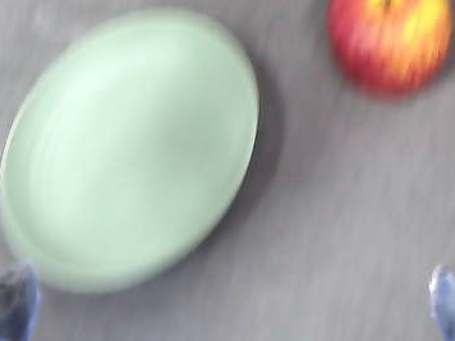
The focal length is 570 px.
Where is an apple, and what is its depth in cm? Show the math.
Location: (389, 9)
Edges: (327, 23), (451, 23)
Apparent size = 451 − 327 = 124 px
Actual size ≈ 6.9 cm
Depth = focal length × actual size ÷ apparent size = 570 × 6.9 ÷ 124 = 31.7 cm
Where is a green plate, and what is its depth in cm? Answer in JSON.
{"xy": [131, 141], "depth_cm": 43.2}
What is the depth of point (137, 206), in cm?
40.6
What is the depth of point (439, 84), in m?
0.364
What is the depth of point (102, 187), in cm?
42.4
